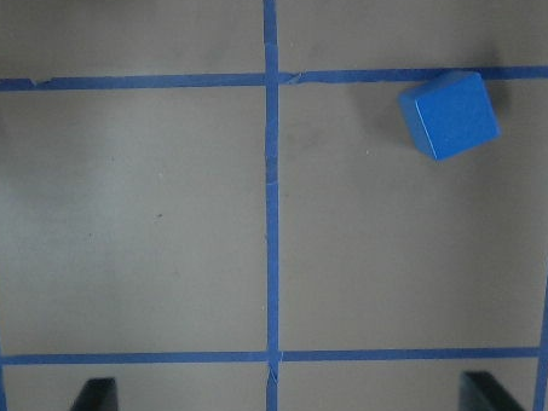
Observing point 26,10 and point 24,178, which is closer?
point 26,10

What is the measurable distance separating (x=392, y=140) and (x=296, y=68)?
0.10 m

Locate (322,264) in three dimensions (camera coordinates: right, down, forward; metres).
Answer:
(0.041, 0.049, 0.481)

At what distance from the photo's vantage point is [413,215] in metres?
0.47

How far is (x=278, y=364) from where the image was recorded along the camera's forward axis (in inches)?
19.78

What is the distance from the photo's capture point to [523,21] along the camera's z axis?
17.21 inches

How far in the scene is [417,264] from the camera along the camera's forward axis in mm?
484

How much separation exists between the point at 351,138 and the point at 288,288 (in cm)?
13.8

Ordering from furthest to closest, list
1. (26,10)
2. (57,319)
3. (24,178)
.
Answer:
(57,319)
(24,178)
(26,10)

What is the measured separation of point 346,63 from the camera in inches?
17.29

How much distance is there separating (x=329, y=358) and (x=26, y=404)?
0.28 meters

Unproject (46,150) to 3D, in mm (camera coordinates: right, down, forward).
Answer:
(-185, -45, 447)

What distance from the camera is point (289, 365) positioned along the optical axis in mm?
503

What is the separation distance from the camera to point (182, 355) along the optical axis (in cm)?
49.7

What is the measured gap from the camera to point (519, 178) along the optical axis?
46.9cm

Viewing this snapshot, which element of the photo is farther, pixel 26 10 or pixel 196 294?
pixel 196 294

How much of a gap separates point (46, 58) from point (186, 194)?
0.15 meters

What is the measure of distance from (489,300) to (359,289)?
0.11 m

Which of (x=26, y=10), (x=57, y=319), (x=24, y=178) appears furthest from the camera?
(x=57, y=319)

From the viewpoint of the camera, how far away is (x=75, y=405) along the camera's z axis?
0.425 feet

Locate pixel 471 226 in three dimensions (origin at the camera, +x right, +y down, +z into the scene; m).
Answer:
(0.163, 0.017, 0.477)

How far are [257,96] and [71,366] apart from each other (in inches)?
11.36

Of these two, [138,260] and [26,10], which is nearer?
[26,10]
